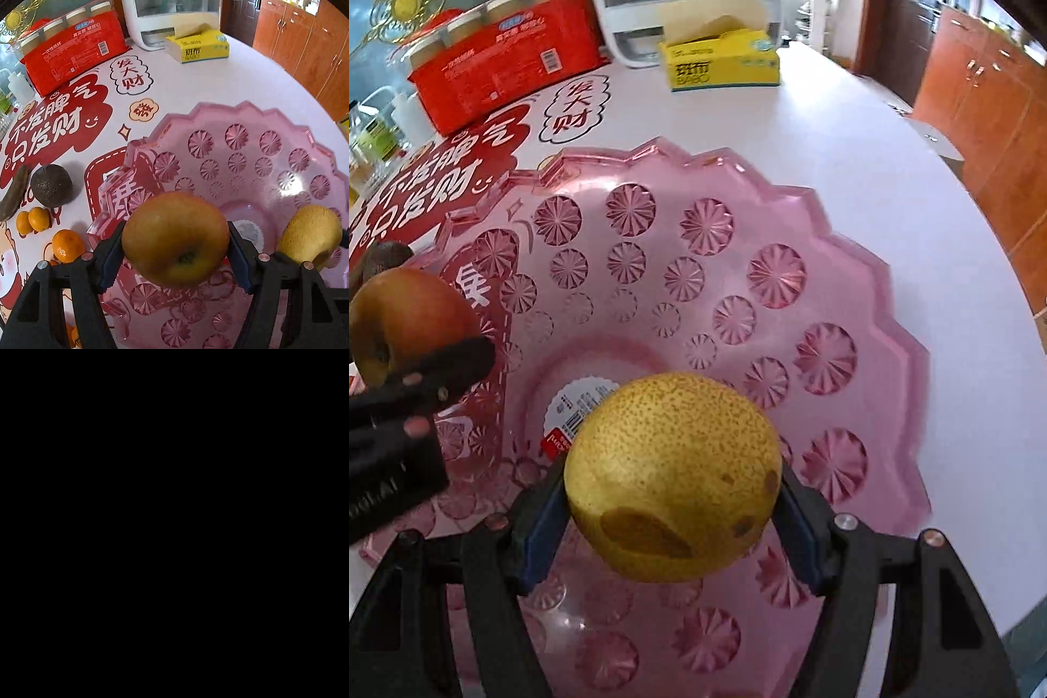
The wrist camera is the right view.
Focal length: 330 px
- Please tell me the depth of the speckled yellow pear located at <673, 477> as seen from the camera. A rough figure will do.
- About 8 centimetres.
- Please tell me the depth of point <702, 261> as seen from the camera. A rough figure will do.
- About 16 centimetres.
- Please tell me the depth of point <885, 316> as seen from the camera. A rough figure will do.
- About 11 centimetres.
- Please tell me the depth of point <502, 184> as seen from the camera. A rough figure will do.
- About 15 centimetres.
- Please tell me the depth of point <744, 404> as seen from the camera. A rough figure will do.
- About 9 centimetres.
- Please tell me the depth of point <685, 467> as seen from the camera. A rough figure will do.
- About 8 centimetres.
